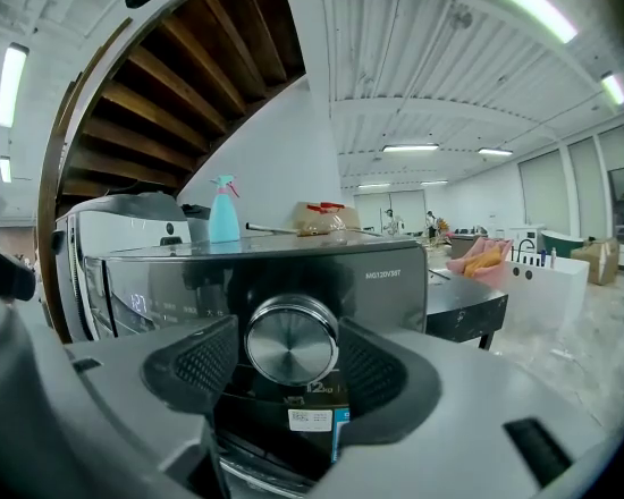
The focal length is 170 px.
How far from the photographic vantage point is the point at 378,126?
8.781 ft

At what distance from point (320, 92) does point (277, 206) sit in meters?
1.464

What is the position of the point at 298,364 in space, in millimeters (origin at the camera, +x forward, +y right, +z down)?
(91, -6, 68)

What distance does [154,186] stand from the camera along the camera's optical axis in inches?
49.82

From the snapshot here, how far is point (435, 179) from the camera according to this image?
443.3 centimetres

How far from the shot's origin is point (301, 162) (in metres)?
1.568

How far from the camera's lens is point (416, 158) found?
3.880 metres

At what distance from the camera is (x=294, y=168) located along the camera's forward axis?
5.142ft

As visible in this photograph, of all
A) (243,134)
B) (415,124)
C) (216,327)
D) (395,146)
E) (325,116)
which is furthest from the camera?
(395,146)

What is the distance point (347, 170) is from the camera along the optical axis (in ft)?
15.095

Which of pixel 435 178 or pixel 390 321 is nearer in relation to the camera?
pixel 390 321

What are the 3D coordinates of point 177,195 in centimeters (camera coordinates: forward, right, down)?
(155.6, -157.4, -61.0)

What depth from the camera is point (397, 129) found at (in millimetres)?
2766

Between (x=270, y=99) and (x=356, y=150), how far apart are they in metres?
2.955

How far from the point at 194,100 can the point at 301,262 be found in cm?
171.1

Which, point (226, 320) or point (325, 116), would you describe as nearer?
point (226, 320)

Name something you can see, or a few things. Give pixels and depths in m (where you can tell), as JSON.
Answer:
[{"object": "shiny round steel dial", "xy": [292, 337], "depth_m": 0.089}, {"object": "dark grey washing machine", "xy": [382, 269], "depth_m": 0.104}, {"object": "white ribbed ceiling", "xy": [416, 72]}]

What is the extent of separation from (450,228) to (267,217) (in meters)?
6.141
